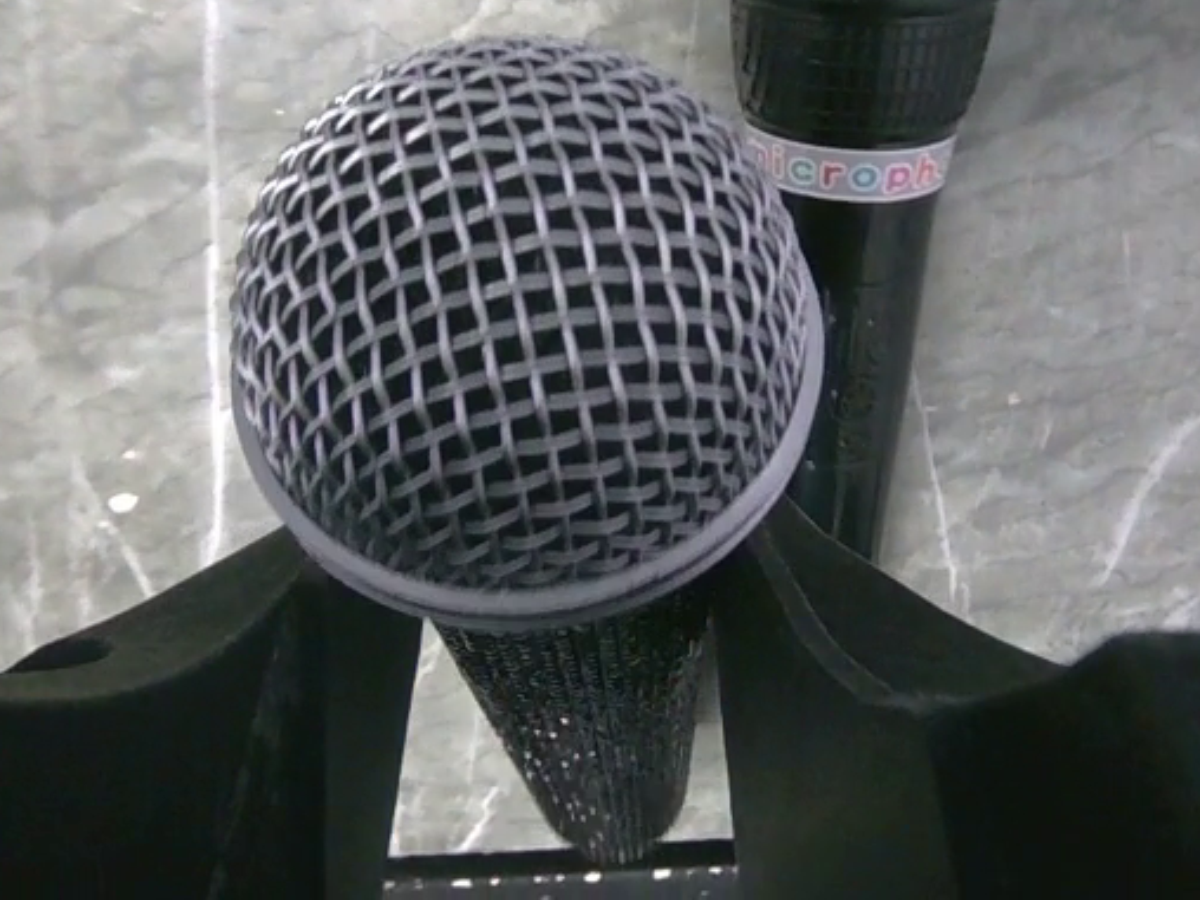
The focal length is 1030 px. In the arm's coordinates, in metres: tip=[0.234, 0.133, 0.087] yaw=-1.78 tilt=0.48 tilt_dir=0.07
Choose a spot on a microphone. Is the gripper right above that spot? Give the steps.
Microphone: pixel (527, 327)
Where the gripper would land: (567, 457)
Error right in the picture ≈ 0.007 m (as if seen from straight overhead; perspective puts the point's pixel left of the landing spot)
Error up in the picture ≈ 0.043 m
Picture right, in the arm's axes = (cos(yaw), sin(yaw)) = (cos(-1.78), sin(-1.78)) = (-0.208, -0.978)
Picture up, in the arm's axes = (-sin(yaw), cos(yaw)) = (0.978, -0.208)
Move = error right · picture right + error up · picture up = 0.007 · (-0.208, -0.978) + 0.043 · (0.978, -0.208) = (0.041, -0.016) m
Target = tip + move = (0.234, 0.133) + (0.041, -0.016) = (0.275, 0.117) m
Distance to move = √(0.041² + (-0.016)²) = 0.044 m
Lined up (within 0.02 m)? 0.044 ≥ 0.02, so no
